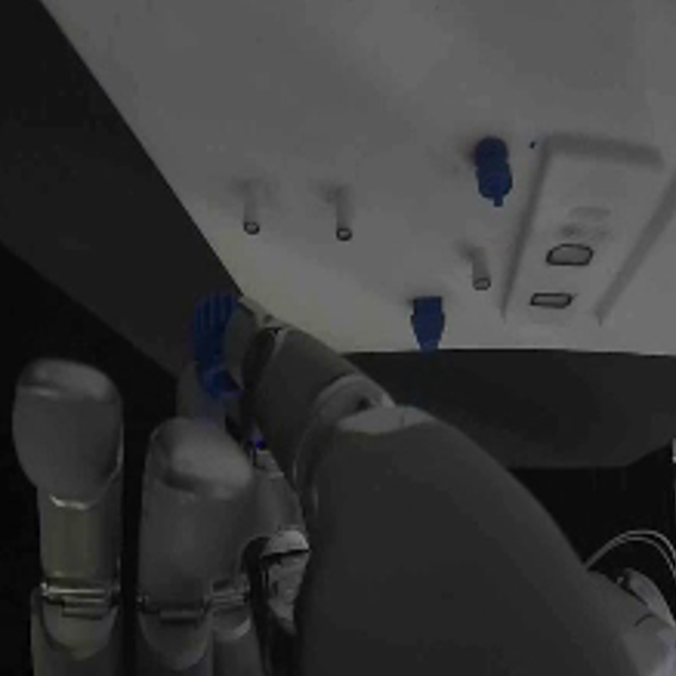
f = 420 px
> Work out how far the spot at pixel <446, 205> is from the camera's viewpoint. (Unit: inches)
7.6
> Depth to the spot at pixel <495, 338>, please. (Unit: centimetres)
29.1
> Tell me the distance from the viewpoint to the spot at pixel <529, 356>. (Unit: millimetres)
313
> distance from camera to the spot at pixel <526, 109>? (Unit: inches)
5.7
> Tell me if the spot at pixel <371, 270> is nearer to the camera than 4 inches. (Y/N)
N
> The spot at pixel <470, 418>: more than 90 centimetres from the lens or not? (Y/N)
N
